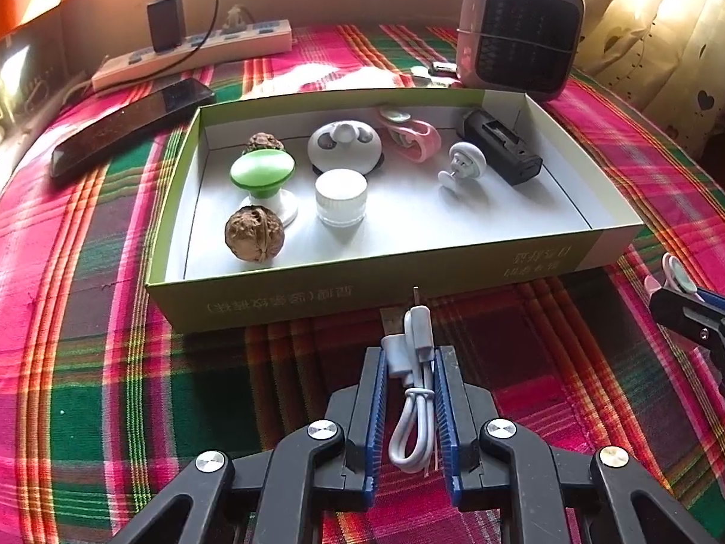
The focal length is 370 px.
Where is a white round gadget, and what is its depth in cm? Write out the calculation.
Position in the image: (343, 146)
Edges: (307, 145), (382, 148)
Size in the image = √((382 − 307)² + (148 − 145)²) = 75 px
Actual size ≈ 4.6 cm
Distance = focal length × actual size ÷ size in the image = 370 × 4.6 ÷ 75 = 22.7 cm
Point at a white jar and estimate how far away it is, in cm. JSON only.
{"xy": [340, 198], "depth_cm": 17.7}
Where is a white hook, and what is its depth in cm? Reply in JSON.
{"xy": [462, 165], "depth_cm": 21.4}
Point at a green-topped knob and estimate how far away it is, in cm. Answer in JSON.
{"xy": [262, 171], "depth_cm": 16.4}
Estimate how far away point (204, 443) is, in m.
0.114
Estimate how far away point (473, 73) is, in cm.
30.7
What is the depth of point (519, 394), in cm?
14.5
